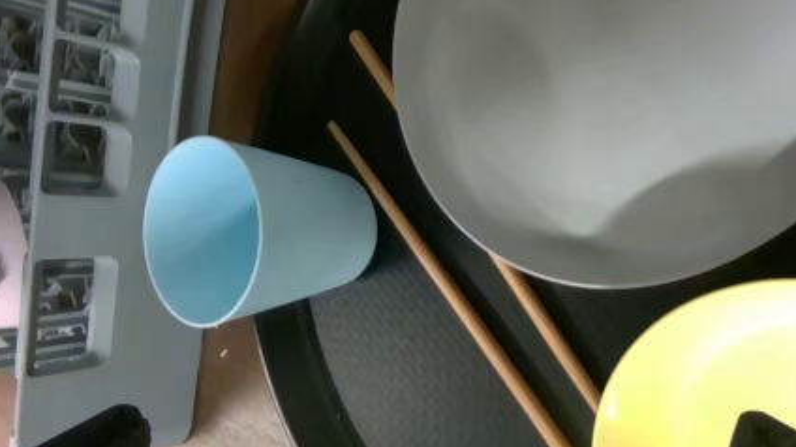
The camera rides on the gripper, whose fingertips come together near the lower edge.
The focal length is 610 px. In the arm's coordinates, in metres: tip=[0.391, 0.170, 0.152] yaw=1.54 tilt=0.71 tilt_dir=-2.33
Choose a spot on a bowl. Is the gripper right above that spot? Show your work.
Bowl: at (659, 29)
Where the gripper would land: (628, 339)
Gap right in the image ≈ -0.001 m
Gap up in the image ≈ 0.107 m
Image right, in the arm's axes = (cos(yaw), sin(yaw)) = (cos(1.54), sin(1.54)) = (0.031, 1.000)
Image up, in the arm's axes = (-sin(yaw), cos(yaw)) = (-1.000, 0.031)
Move = gap right × image right + gap up × image up = -0.001 × (0.031, 1.000) + 0.107 × (-1.000, 0.031) = (-0.107, 0.002) m
Goal = tip + move = (0.391, 0.170) + (-0.107, 0.002) = (0.284, 0.172) m
Length of the move = √((-0.107)² + 0.002²) = 0.107 m
Lined up (within 0.02 m)? 0.107 ≥ 0.02, so no
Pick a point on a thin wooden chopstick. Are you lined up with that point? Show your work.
Thin wooden chopstick: at (372, 61)
Where the gripper would land: (628, 339)
Gap right in the image ≈ -0.135 m
Gap up in the image ≈ 0.114 m
Image right, in the arm's axes = (cos(yaw), sin(yaw)) = (cos(1.54), sin(1.54)) = (0.031, 1.000)
Image up, in the arm's axes = (-sin(yaw), cos(yaw)) = (-1.000, 0.031)
Move = gap right × image right + gap up × image up = -0.135 × (0.031, 1.000) + 0.114 × (-1.000, 0.031) = (-0.118, -0.131) m
Goal = tip + move = (0.391, 0.170) + (-0.118, -0.131) = (0.273, 0.039) m
Length of the move = √((-0.118)² + (-0.131)²) = 0.176 m
Lined up (within 0.02 m)? 0.176 ≥ 0.02, so no
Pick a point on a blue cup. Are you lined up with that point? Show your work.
Blue cup: at (267, 226)
Where the gripper would land: (628, 339)
Gap right in the image ≈ -0.124 m
Gap up in the image ≈ 0.034 m
Image right, in the arm's axes = (cos(yaw), sin(yaw)) = (cos(1.54), sin(1.54)) = (0.031, 1.000)
Image up, in the arm's axes = (-sin(yaw), cos(yaw)) = (-1.000, 0.031)
Move = gap right × image right + gap up × image up = -0.124 × (0.031, 1.000) + 0.034 × (-1.000, 0.031) = (-0.038, -0.123) m
Goal = tip + move = (0.391, 0.170) + (-0.038, -0.123) = (0.353, 0.047) m
Length of the move = √((-0.038)² + (-0.123)²) = 0.129 m
Lined up (within 0.02 m)? 0.129 ≥ 0.02, so no
